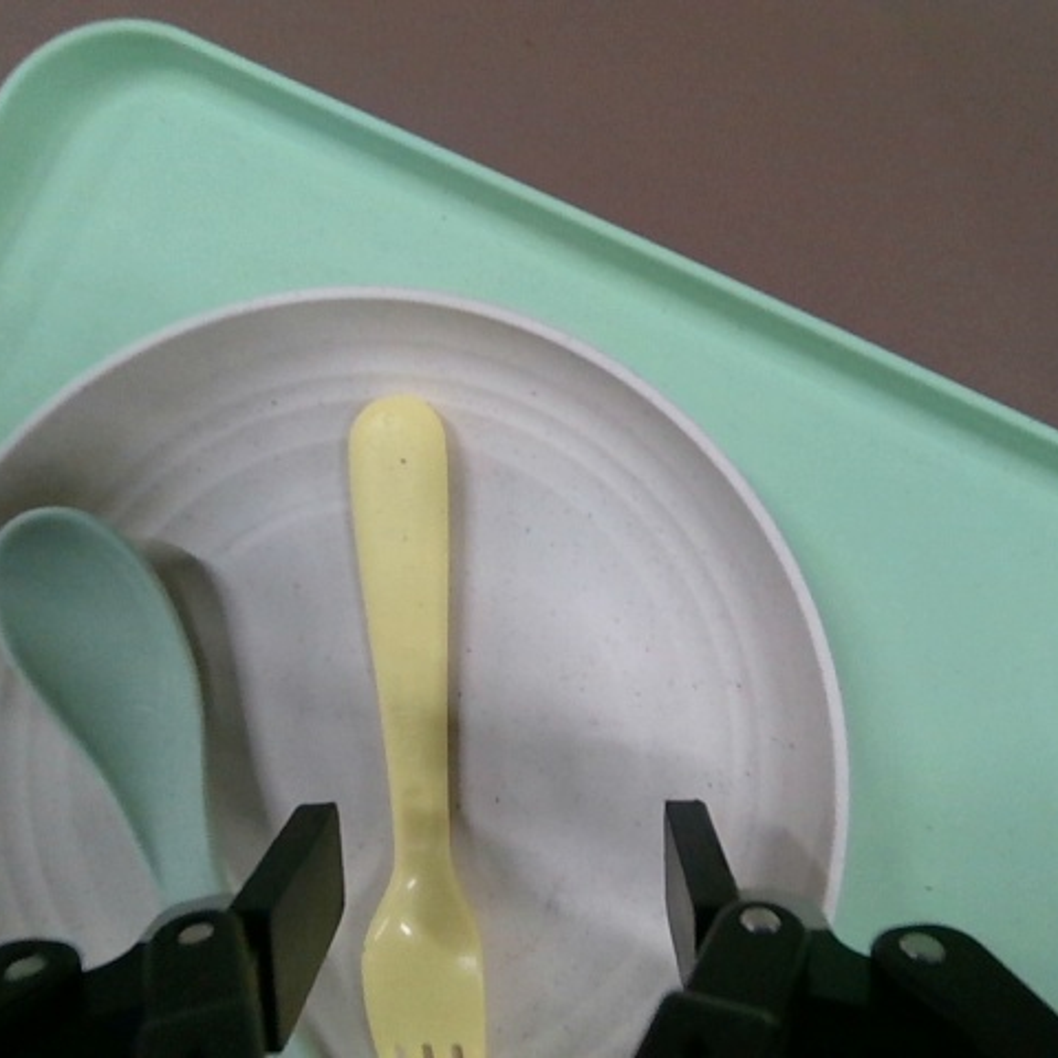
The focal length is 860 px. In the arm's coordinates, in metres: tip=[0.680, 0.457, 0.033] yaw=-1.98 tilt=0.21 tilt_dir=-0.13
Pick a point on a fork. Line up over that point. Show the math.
Fork: at (408, 662)
Spot straight below the gripper: (516, 811)
Gap right in the image ≈ -0.023 m
Gap up in the image ≈ 0.034 m
Image right, in the arm's axes = (cos(yaw), sin(yaw)) = (cos(-1.98), sin(-1.98)) = (-0.398, -0.917)
Image up, in the arm's axes = (-sin(yaw), cos(yaw)) = (0.917, -0.398)
Move = gap right × image right + gap up × image up = -0.023 × (-0.398, -0.917) + 0.034 × (0.917, -0.398) = (0.040, 0.008) m
New position = tip + move = (0.680, 0.457) + (0.040, 0.008) = (0.720, 0.465) m
Distance to move = √(0.040² + 0.008²) = 0.041 m
Lined up before moving (within 0.02 m)? 0.041 ≥ 0.02, so no
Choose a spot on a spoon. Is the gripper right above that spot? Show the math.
Spoon: at (104, 662)
Spot straight below the gripper: (516, 811)
Gap right in the image ≈ -0.086 m
Gap up in the image ≈ 0.035 m
Image right, in the arm's axes = (cos(yaw), sin(yaw)) = (cos(-1.98), sin(-1.98)) = (-0.398, -0.917)
Image up, in the arm's axes = (-sin(yaw), cos(yaw)) = (0.917, -0.398)
Move = gap right × image right + gap up × image up = -0.086 × (-0.398, -0.917) + 0.035 × (0.917, -0.398) = (0.066, 0.065) m
New position = tip + move = (0.680, 0.457) + (0.066, 0.065) = (0.746, 0.522) m
Distance to move = √(0.066² + 0.065²) = 0.093 m
Lined up (within 0.02 m)? 0.093 ≥ 0.02, so no
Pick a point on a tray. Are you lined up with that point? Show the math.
Tray: at (997, 662)
Spot straight below the gripper: (516, 811)
Gap right in the image ≈ 0.108 m
Gap up in the image ≈ 0.030 m
Image right, in the arm's axes = (cos(yaw), sin(yaw)) = (cos(-1.98), sin(-1.98)) = (-0.398, -0.917)
Image up, in the arm's axes = (-sin(yaw), cos(yaw)) = (0.917, -0.398)
Move = gap right × image right + gap up × image up = 0.108 × (-0.398, -0.917) + 0.030 × (0.917, -0.398) = (-0.015, -0.111) m
New position = tip + move = (0.680, 0.457) + (-0.015, -0.111) = (0.665, 0.346) m
Distance to move = √((-0.015)² + (-0.111)²) = 0.112 m
Lined up (within 0.02 m)? 0.112 ≥ 0.02, so no
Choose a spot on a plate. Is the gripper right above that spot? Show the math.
Plate: at (622, 616)
Spot straight below the gripper: (516, 811)
Gap right in the image ≈ 0.024 m
Gap up in the image ≈ 0.043 m
Image right, in the arm's axes = (cos(yaw), sin(yaw)) = (cos(-1.98), sin(-1.98)) = (-0.398, -0.917)
Image up, in the arm's axes = (-sin(yaw), cos(yaw)) = (0.917, -0.398)
Move = gap right × image right + gap up × image up = 0.024 × (-0.398, -0.917) + 0.043 × (0.917, -0.398) = (0.030, -0.039) m
New position = tip + move = (0.680, 0.457) + (0.030, -0.039) = (0.710, 0.418) m
Distance to move = √(0.030² + (-0.039)²) = 0.049 m
Lined up (within 0.02 m)? 0.049 ≥ 0.02, so no
